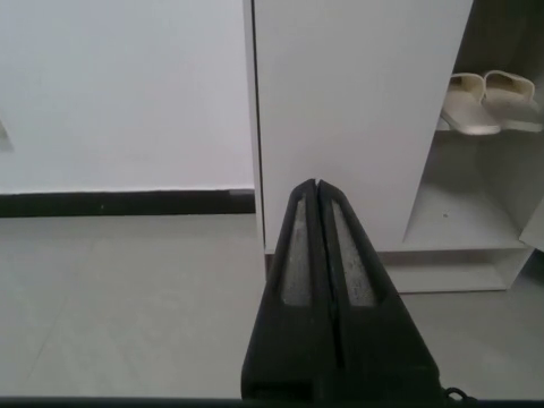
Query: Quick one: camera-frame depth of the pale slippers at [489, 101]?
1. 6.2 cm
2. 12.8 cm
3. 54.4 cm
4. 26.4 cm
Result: 3
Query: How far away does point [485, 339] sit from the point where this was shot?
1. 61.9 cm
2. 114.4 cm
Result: 1
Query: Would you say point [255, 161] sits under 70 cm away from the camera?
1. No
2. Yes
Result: 2
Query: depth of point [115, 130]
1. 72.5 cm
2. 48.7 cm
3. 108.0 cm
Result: 1
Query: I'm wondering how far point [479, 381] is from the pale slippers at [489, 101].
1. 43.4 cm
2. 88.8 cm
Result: 1
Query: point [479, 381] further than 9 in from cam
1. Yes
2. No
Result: 1
